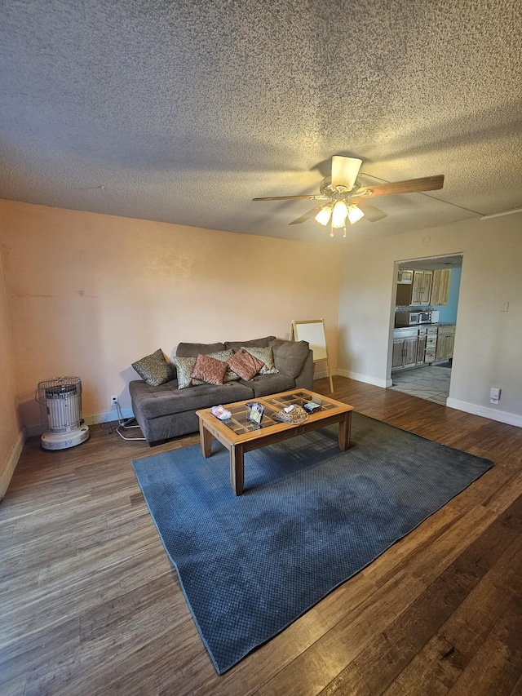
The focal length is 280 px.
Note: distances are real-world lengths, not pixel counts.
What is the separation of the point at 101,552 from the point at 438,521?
2.14 metres

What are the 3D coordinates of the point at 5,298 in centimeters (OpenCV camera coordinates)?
(-256, -50, 281)

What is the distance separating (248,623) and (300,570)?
0.37 meters

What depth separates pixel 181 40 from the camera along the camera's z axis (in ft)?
3.76

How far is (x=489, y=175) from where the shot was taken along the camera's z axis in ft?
7.66

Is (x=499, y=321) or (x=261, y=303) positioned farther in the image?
(x=261, y=303)

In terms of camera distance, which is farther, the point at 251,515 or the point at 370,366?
the point at 370,366

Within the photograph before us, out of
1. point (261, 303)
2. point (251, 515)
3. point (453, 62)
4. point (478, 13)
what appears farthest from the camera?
point (261, 303)

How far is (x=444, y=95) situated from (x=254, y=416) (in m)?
2.35

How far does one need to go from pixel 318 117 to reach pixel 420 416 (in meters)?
3.41

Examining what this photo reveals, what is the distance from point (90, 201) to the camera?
2.88 meters

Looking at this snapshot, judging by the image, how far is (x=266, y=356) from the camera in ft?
13.3

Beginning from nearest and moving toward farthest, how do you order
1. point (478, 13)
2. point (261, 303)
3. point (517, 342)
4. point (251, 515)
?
point (478, 13)
point (251, 515)
point (517, 342)
point (261, 303)

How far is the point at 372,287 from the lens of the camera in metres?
4.86

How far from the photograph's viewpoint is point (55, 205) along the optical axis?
2.94 m

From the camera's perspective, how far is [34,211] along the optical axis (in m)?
2.92

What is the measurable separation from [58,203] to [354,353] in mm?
4820

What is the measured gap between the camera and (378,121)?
165 cm

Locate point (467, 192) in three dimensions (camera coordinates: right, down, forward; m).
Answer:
(2.00, -1.50, 2.72)

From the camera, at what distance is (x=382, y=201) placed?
2.89 m

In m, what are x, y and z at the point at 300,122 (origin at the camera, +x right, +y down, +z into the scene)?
(0.23, -1.33, 1.66)

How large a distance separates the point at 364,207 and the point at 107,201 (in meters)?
2.53

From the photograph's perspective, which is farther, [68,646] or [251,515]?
[251,515]
